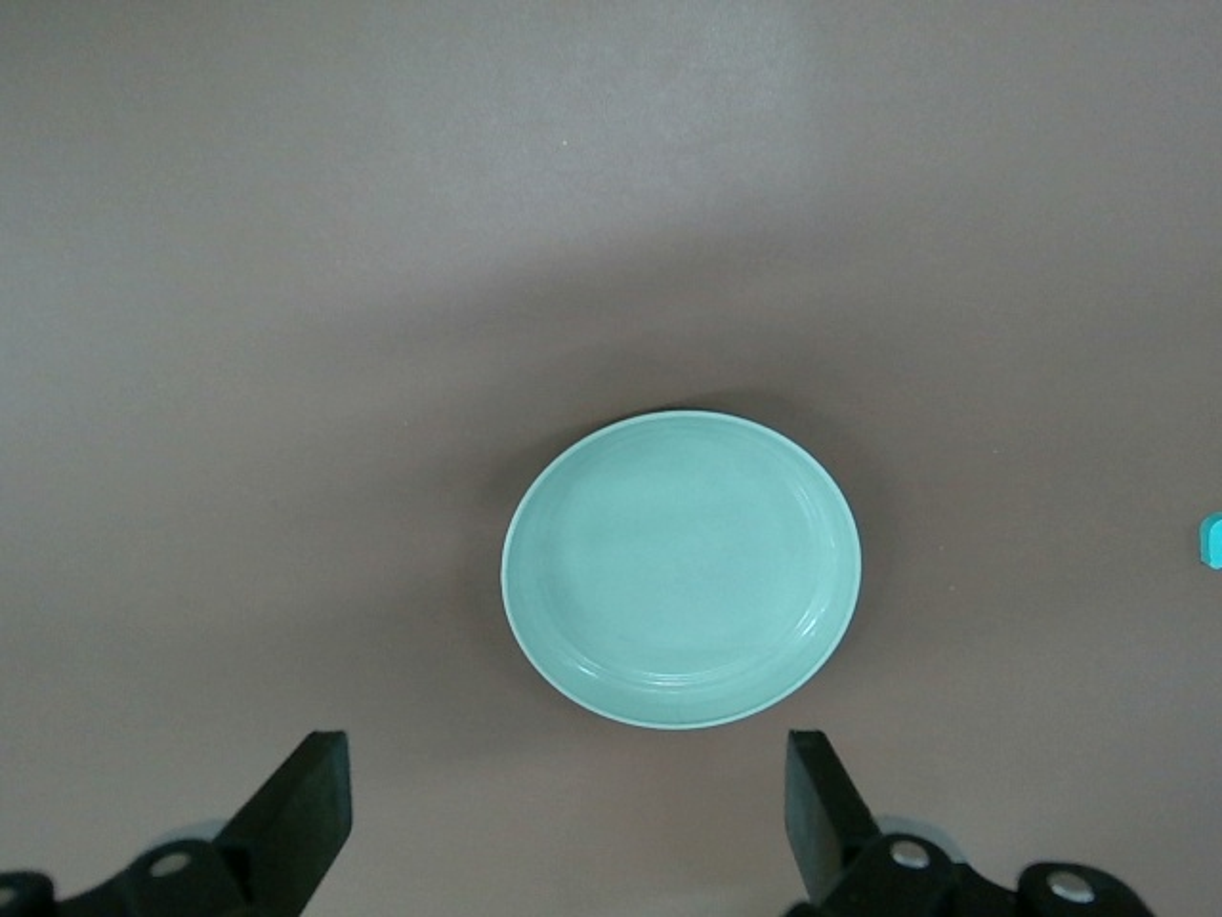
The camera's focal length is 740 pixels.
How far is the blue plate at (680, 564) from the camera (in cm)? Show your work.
Actual size: about 19.6 cm
Edge pixels: (503, 570), (860, 570)
Apparent size = 860 - 503 = 357 px
Distance = focal length * actual size / apparent size = 740 * 19.6 / 357 = 40.6 cm
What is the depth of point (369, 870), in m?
0.511
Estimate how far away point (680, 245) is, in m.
0.371
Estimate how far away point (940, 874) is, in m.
0.099
